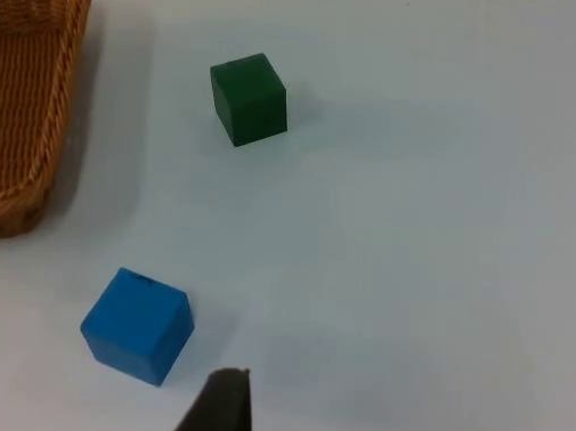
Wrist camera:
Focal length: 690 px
<question>If the blue cube @ 138,325 and the green cube @ 250,94 traded places, would the blue cube @ 138,325 end up to the right or left of the green cube @ 250,94?</question>
<answer>Right</answer>
<question>If x increases rightward in the image, is the image x of the green cube @ 250,94 minus the image x of the blue cube @ 138,325 negative or positive?</question>
<answer>Positive</answer>
